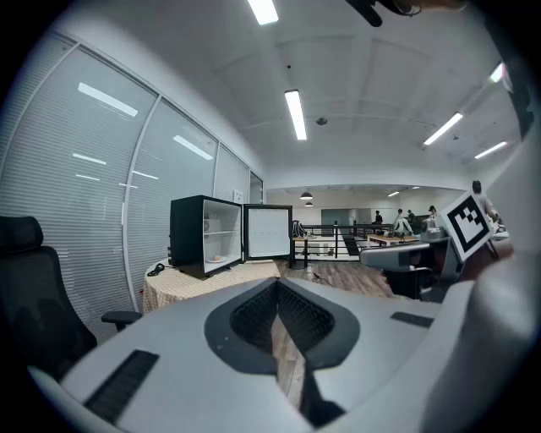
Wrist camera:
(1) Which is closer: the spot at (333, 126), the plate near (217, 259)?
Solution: Pretty sure it's the plate near (217, 259).
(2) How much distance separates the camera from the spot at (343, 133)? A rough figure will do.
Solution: I'd estimate 2.9 m.
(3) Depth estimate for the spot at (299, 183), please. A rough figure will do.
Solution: Somewhere near 3.5 m.
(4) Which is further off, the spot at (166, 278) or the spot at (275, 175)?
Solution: The spot at (275, 175) is deeper.
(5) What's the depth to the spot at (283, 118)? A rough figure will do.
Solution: 2.5 m or so.
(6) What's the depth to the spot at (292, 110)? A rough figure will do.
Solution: The camera is 1.7 m from the spot at (292, 110).
